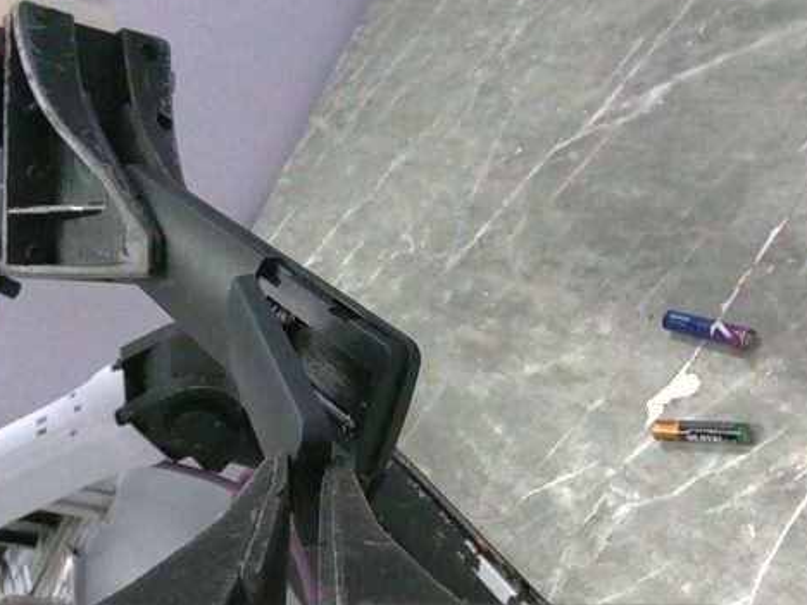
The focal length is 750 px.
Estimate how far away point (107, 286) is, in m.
0.763
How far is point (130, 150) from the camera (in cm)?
27.8
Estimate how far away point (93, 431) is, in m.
0.493
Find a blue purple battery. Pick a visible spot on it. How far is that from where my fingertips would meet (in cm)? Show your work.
Where the fingertips would meet: pixel (306, 476), depth ~ 14.9 cm
Blue purple battery: pixel (711, 330), depth ~ 34.8 cm
Ahead = object depth - fingertip depth = 34.8 - 14.9 = 19.9 cm
Right of the fingertips ~ 18.1 cm
Down from the fingertips ~ -4.3 cm
Straight-line distance = sqrt(ahead**2 + right**2 + down**2) = sqrt(19.9**2 + 18.1**2 + (-4.3)**2) = 27.2 cm
